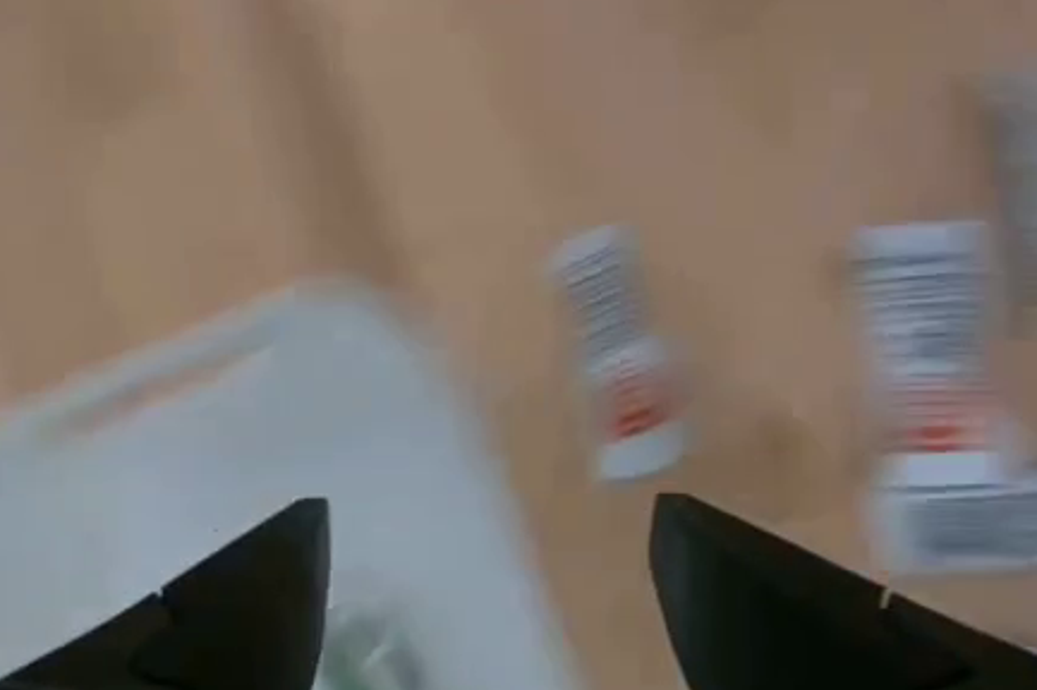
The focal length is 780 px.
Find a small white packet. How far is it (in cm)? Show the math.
Location: (923, 267)
Edges: (921, 223), (949, 485)
Span in pixels = sqrt((949 - 921)^2 + (485 - 223)^2) = 263 px
Physical span ≈ 6.2 cm
Distance from the camera = focal length * physical span / span in pixels = 780 * 6.2 / 263 = 18.4 cm
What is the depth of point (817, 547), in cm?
18.8
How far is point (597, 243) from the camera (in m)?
0.203
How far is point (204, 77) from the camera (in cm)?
23.6
